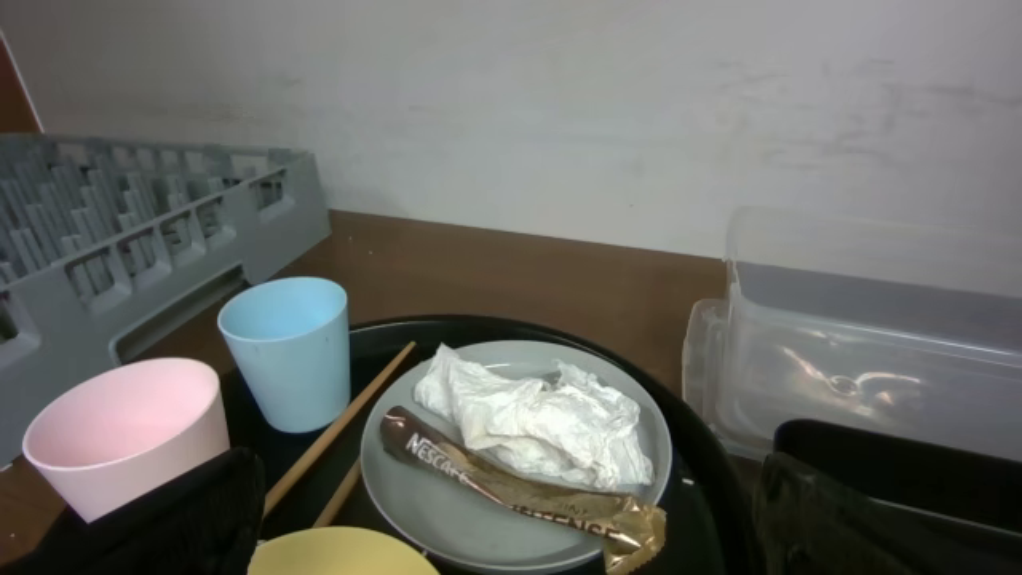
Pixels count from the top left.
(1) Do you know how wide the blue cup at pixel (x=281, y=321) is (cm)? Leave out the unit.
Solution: 6.7
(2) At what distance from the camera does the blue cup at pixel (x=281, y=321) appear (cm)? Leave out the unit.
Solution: 35.5
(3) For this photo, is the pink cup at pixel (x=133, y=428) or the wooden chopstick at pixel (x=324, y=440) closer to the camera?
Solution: pink cup
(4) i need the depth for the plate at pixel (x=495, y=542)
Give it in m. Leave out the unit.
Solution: 0.274
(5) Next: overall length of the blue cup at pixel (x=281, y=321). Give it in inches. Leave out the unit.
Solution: 4.0
